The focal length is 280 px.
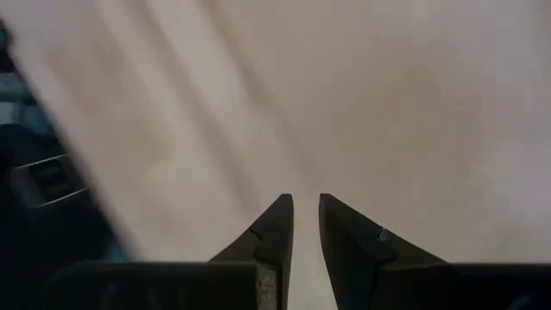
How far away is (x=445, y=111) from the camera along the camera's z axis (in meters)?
0.151

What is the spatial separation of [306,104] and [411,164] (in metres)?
0.074

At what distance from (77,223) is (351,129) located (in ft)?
0.996

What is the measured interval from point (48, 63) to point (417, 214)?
36.1 cm

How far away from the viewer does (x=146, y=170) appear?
0.261 metres

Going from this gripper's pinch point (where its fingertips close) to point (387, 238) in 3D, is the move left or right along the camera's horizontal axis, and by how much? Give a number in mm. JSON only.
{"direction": "right", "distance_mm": 17}

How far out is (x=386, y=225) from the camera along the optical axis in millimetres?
181

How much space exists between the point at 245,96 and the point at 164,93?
76 mm

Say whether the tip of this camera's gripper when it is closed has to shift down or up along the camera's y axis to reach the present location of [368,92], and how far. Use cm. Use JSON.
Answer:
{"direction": "up", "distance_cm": 5.7}

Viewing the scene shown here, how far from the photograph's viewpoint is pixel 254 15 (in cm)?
17.9

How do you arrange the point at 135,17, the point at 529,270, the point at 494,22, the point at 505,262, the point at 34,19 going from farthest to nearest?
the point at 34,19, the point at 135,17, the point at 505,262, the point at 494,22, the point at 529,270

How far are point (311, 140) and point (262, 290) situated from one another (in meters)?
0.153

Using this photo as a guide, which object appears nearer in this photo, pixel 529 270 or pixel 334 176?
pixel 529 270

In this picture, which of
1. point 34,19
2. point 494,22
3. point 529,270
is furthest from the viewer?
point 34,19

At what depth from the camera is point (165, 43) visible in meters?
0.214

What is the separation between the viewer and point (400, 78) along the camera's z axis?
0.510 feet

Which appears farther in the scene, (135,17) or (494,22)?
(135,17)

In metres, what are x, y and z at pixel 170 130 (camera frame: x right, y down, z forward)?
(-0.090, -0.022, 0.235)

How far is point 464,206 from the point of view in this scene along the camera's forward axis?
0.159 metres

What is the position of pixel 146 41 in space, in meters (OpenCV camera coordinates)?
(-0.104, -0.092, 0.221)

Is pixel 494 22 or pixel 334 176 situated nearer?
pixel 494 22

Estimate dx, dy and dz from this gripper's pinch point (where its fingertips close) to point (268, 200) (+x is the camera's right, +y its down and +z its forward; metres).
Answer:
(-0.017, 0.015, 0.104)

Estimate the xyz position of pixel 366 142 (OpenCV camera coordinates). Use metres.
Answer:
(0.056, -0.009, 0.172)

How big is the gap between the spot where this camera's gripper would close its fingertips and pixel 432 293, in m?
0.070

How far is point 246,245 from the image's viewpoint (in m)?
0.064

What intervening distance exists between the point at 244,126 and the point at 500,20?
15.6cm

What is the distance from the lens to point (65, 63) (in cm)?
26.9
